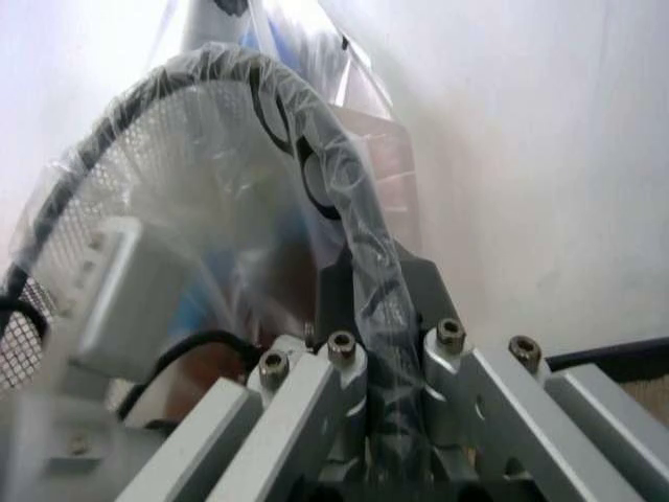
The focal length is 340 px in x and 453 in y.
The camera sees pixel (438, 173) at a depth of 17.3 inches.
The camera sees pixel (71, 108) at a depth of 18.2 inches.
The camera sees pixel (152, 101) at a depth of 5.9 inches.
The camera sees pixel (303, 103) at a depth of 4.3 inches.
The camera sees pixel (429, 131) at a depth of 16.6 inches.
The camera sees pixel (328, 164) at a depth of 3.9 inches.
